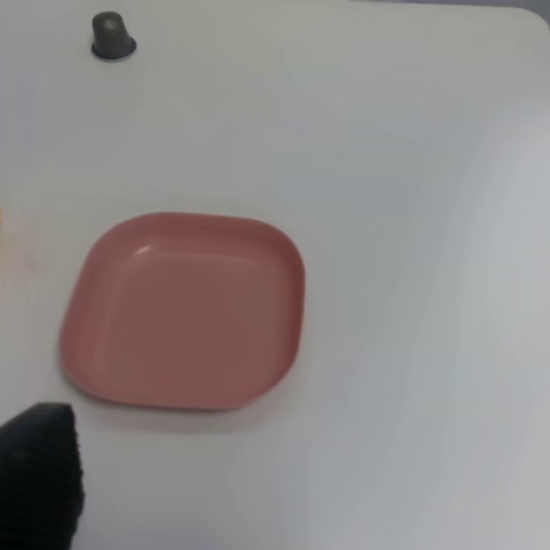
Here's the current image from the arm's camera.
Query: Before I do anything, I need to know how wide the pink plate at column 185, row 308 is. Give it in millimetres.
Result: 135 millimetres wide.
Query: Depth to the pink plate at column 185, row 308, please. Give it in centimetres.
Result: The camera is 42.9 centimetres from the pink plate at column 185, row 308.
